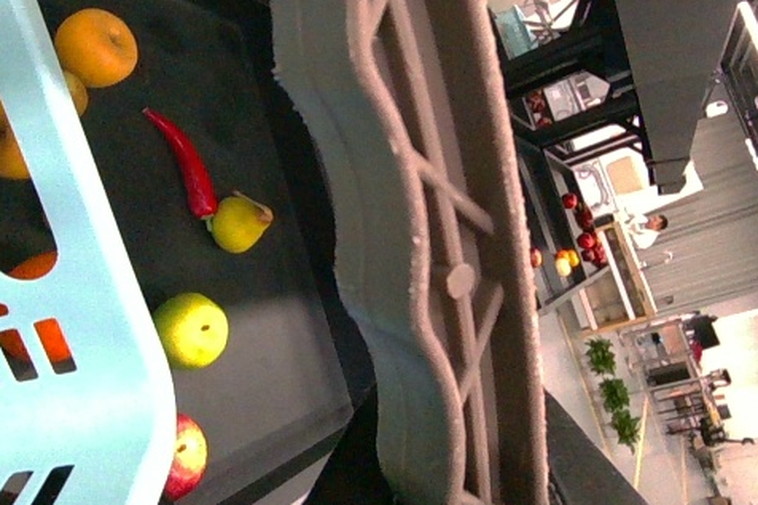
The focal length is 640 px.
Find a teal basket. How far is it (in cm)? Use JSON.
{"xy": [24, 475], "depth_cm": 22.0}
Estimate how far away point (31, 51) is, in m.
0.198
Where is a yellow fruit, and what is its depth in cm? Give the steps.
Location: (239, 222)
Edges: (226, 250), (251, 200)
Size in the image = √((251 − 226)² + (250 − 200)²) = 56 px
Actual size ≈ 6.9 cm
Distance from the camera = focal length × actual size ÷ size in the image = 640 × 6.9 ÷ 56 = 78.9 cm
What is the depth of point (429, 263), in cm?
6.6
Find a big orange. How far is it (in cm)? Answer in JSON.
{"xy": [13, 348], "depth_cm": 24.2}
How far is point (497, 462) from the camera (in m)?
0.068
